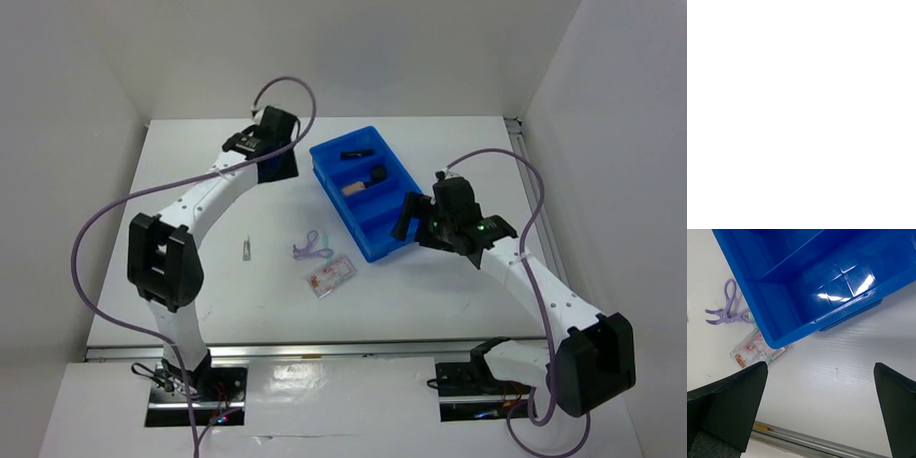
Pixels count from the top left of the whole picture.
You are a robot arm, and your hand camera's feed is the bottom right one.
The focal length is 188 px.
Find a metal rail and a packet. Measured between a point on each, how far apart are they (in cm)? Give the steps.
Metal rail: at (814, 444), depth: about 34.3 cm
Packet: at (758, 350), depth: about 32.3 cm
Gap in the image plane: about 19.8 cm
Depth gap = 34.3 - 32.3 = 2.0 cm
Distance = sqrt(gap in the image plane^2 + depth gap^2) = sqrt(19.8^2 + 2.0^2) = 19.9 cm
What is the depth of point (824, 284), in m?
0.27
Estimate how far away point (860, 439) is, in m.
0.30
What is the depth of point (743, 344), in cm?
33.4
